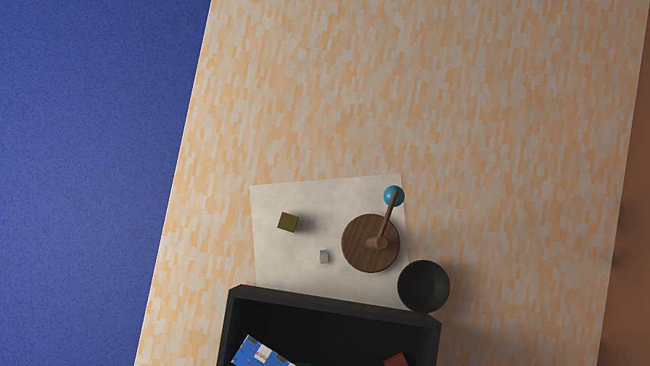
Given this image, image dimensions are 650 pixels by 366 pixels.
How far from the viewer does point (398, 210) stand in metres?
1.386

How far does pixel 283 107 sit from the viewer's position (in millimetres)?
1410

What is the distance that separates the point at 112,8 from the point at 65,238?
31.25 inches

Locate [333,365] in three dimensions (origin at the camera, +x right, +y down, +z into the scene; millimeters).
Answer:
(17, 382, 1355)

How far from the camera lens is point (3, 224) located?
2.144 metres

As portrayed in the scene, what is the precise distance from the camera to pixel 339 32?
4.676 ft

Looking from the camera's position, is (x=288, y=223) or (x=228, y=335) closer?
(x=228, y=335)

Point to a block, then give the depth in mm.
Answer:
(288, 222), 1350 mm

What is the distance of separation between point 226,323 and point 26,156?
4.303ft

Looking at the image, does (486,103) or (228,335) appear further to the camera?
(486,103)

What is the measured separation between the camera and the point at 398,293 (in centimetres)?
133.2

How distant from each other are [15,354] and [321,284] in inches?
50.52

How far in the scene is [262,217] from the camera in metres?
1.386

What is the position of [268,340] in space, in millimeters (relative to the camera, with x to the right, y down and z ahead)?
(-120, 332, 1360)

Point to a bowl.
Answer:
[424,286]

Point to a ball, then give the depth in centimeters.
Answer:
(389, 194), 117.3 centimeters

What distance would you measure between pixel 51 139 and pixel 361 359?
54.56 inches

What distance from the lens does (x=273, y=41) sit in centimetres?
142.4

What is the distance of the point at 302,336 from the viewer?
1361 millimetres
